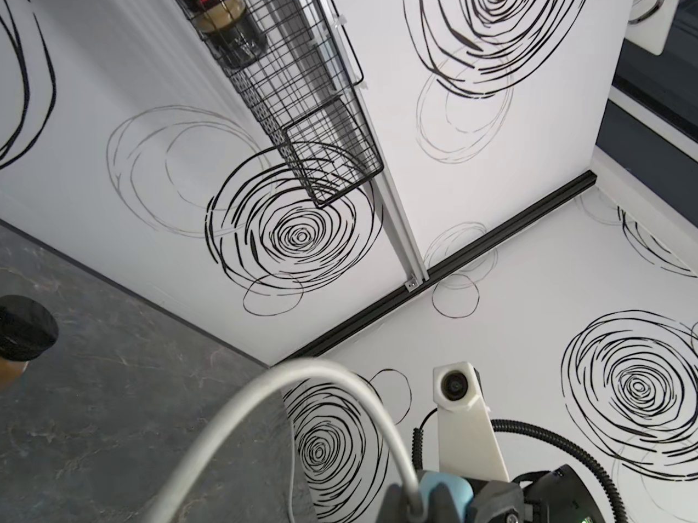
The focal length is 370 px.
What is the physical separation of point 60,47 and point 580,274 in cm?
93.2

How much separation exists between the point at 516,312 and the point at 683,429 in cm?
37.1

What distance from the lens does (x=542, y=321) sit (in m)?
0.772

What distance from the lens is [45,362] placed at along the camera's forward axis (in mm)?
427

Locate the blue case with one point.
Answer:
[460, 489]

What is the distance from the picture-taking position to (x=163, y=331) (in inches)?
24.50

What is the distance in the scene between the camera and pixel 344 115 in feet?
1.864

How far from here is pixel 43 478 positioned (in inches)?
14.23

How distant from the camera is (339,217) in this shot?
0.714 m

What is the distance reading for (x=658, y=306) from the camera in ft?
2.259

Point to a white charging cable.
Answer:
(289, 380)

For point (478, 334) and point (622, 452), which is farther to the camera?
point (478, 334)

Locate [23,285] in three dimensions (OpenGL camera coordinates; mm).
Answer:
(-336, -27, -460)

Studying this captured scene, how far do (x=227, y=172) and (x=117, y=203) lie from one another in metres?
0.141

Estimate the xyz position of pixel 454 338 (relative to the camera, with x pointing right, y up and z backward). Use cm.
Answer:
(25.6, -17.4, -83.4)

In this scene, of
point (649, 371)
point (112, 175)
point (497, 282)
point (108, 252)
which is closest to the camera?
point (112, 175)

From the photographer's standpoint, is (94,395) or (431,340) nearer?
(94,395)

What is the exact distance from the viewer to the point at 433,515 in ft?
0.240

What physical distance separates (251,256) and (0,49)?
364 millimetres
